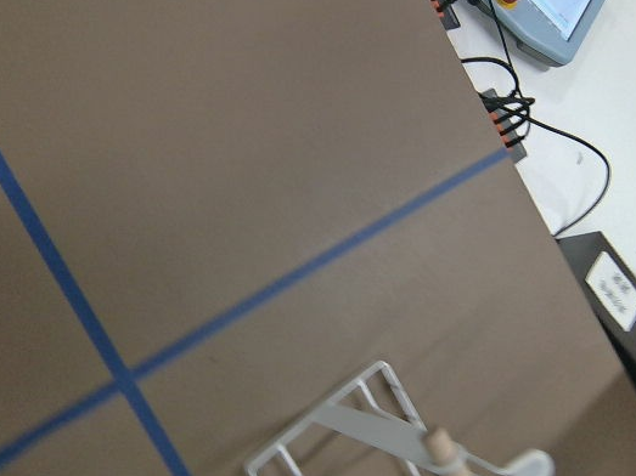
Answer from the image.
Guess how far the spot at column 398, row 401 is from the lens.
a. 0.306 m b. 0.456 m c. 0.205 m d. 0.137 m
b
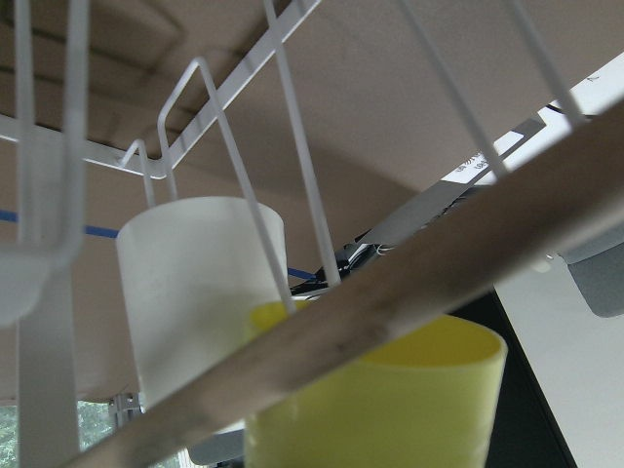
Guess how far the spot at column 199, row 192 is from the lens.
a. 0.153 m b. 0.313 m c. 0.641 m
b
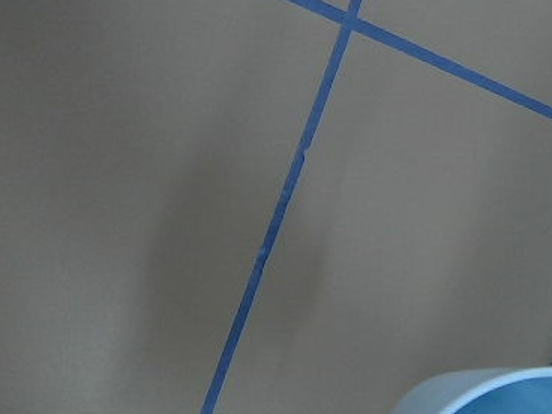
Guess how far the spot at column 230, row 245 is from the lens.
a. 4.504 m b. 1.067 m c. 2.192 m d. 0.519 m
d
